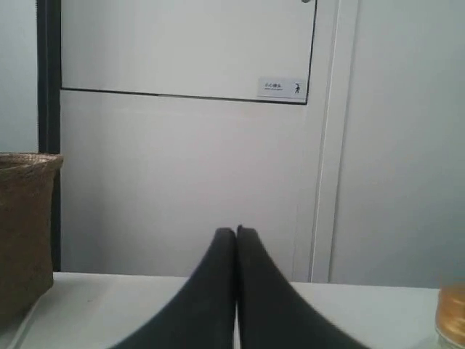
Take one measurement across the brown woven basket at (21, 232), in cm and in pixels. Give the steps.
True span ~ 25.8 cm
Opposite edges: (31, 153), (31, 305)
Apparent span = 305 - 153 = 152 px
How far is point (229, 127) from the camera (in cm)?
115.2
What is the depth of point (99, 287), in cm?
68.2
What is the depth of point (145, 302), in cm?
64.3
